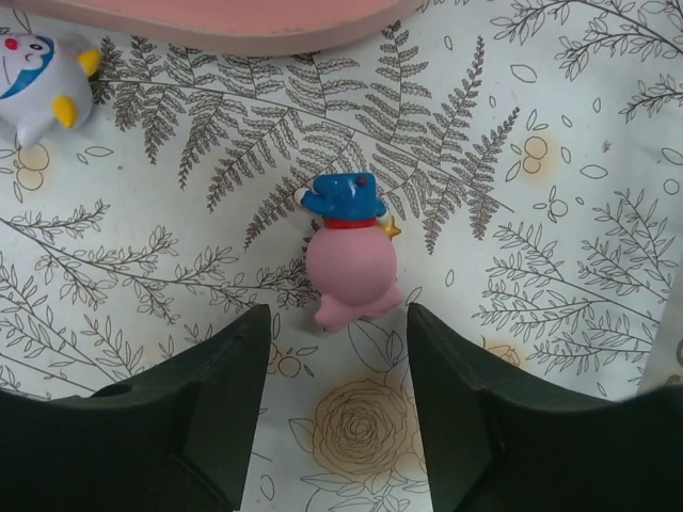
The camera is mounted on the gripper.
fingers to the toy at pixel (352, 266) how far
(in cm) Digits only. 2.7
